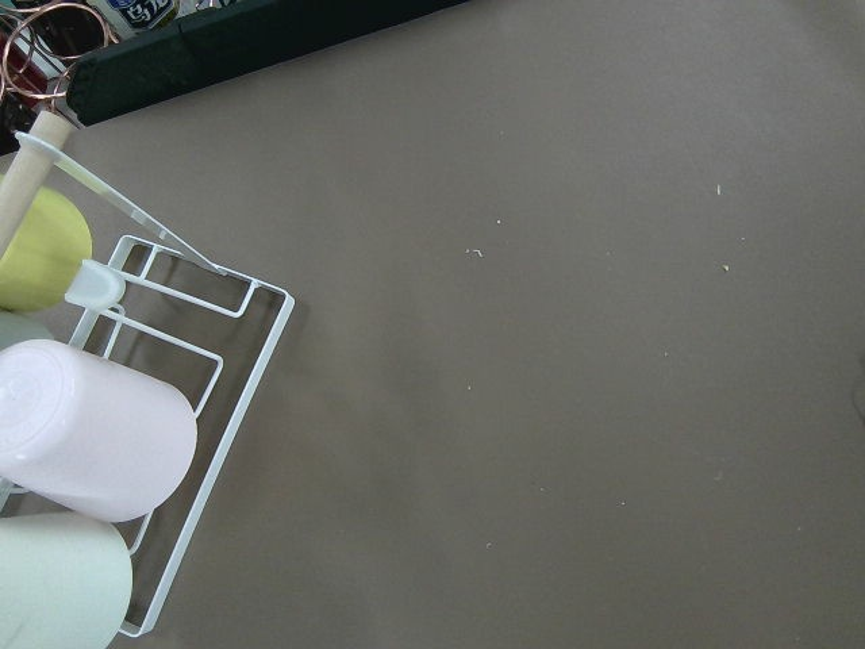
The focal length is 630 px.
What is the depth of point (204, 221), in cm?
45.0
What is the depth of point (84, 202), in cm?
46.4
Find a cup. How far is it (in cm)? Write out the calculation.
Pixel: (97, 436)
Endpoints: (59, 502), (112, 361)
Size in the image = sqrt((112 - 59)^2 + (502 - 361)^2) = 151 px
Actual size: about 6.7 cm
Distance = focal length * actual size / size in the image = 630 * 6.7 / 151 = 28.0 cm
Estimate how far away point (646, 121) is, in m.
0.434
